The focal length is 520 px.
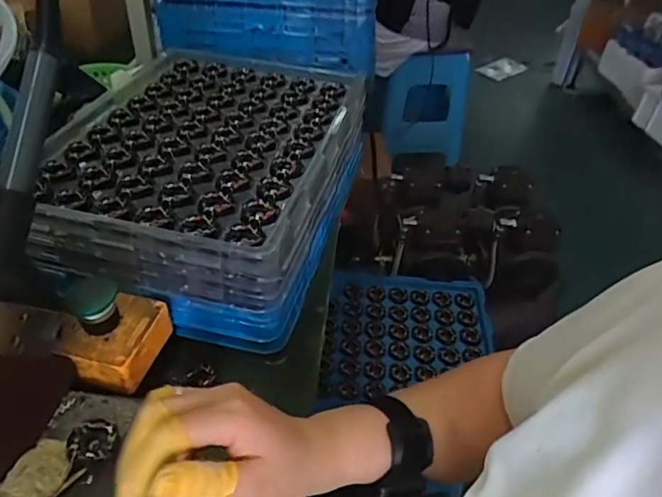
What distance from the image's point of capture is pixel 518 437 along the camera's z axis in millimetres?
273

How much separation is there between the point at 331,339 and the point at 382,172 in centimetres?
72.0

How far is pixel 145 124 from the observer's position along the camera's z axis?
558mm

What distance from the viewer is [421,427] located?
37.7cm

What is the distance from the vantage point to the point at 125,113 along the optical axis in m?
0.571

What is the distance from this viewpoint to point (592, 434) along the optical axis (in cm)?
23.4

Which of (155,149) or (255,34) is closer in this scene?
(155,149)

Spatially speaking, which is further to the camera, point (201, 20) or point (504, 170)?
point (504, 170)

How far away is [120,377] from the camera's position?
1.283 ft

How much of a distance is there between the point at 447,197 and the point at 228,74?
0.604 m

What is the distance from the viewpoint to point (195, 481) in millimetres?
279

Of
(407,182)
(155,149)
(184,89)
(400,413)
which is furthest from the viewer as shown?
(407,182)

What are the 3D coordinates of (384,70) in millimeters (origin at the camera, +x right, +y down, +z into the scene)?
(187, -625, 1824)

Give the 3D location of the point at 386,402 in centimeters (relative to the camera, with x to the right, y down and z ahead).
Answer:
(4.2, 11.6, 39.0)

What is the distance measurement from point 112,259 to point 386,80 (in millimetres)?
1645

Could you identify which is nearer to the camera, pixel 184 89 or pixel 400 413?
pixel 400 413

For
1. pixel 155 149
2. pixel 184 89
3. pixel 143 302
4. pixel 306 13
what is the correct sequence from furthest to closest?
pixel 306 13 → pixel 184 89 → pixel 155 149 → pixel 143 302

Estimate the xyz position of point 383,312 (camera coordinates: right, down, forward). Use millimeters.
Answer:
(88, 107, 864)

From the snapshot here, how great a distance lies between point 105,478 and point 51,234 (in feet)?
0.665

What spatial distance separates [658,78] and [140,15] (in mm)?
1912

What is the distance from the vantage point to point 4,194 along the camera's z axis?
210 mm

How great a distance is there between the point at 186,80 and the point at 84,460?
467 millimetres

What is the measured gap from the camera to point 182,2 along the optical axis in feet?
2.830
